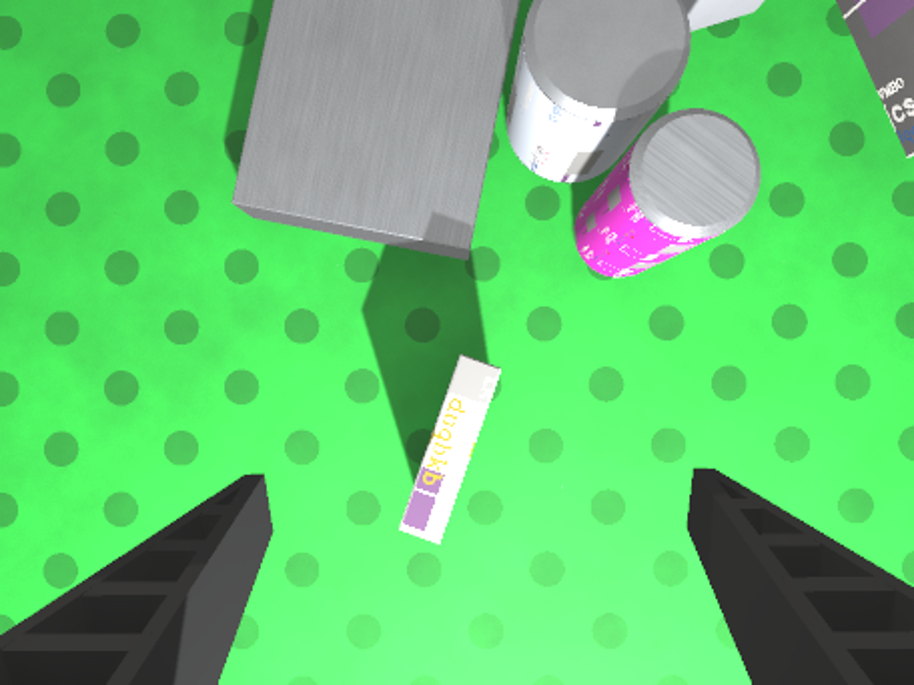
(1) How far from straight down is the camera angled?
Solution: 2 degrees
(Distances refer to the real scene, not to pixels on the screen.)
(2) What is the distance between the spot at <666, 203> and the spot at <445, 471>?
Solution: 0.14 metres
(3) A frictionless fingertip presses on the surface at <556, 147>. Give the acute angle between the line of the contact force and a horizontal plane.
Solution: 0 degrees
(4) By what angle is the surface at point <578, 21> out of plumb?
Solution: 90 degrees
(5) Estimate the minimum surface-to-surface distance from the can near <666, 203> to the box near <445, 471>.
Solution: 0.08 metres
